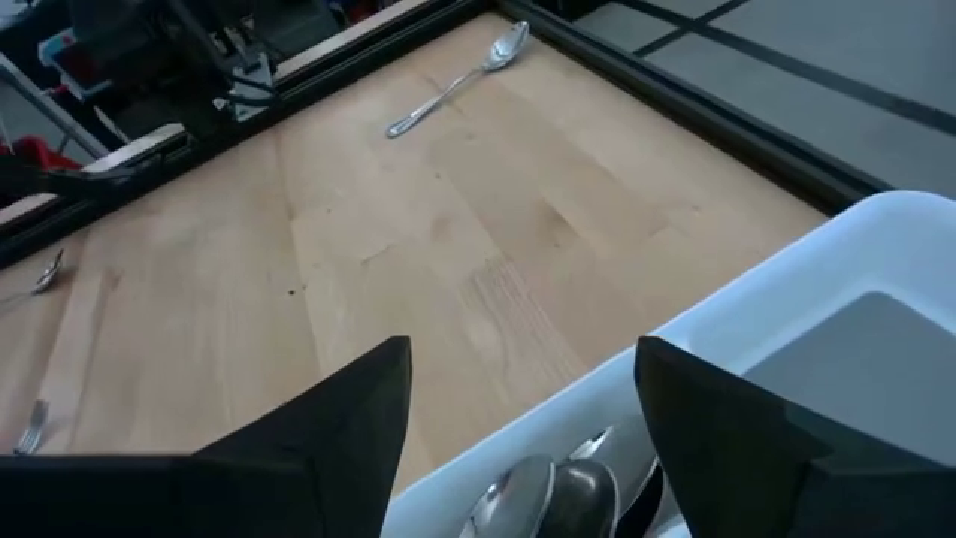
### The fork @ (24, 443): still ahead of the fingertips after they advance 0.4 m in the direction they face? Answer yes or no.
No.

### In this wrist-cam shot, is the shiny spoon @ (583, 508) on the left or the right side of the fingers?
right

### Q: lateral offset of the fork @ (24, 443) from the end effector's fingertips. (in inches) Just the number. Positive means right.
-13.7

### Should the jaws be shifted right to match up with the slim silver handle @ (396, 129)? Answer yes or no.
No.

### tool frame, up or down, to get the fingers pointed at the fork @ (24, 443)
down

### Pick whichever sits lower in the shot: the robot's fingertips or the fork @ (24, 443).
The fork @ (24, 443).

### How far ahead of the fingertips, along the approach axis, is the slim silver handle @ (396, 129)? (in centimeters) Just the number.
40.1

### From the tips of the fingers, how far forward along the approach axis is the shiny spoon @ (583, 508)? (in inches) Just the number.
1.2

